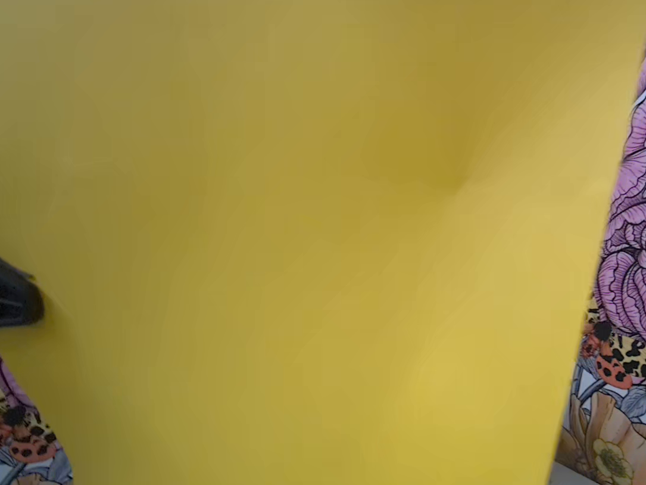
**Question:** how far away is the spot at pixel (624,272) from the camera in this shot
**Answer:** 17.0 inches.

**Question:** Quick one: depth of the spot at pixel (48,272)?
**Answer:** Its depth is about 7.5 inches.

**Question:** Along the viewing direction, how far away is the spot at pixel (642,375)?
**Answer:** 16.3 inches.

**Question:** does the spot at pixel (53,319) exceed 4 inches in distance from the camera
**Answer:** Yes.

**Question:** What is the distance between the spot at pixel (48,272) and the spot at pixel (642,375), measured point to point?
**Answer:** Approximately 22.2 inches.

